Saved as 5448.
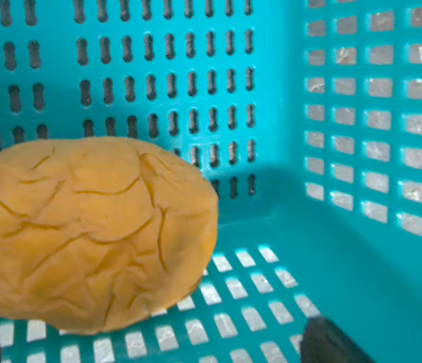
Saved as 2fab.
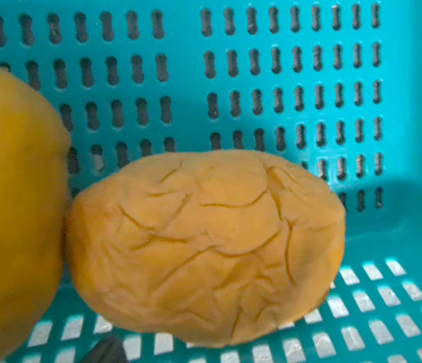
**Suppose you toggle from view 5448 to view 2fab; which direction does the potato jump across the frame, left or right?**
right

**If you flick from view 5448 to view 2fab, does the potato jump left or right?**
right

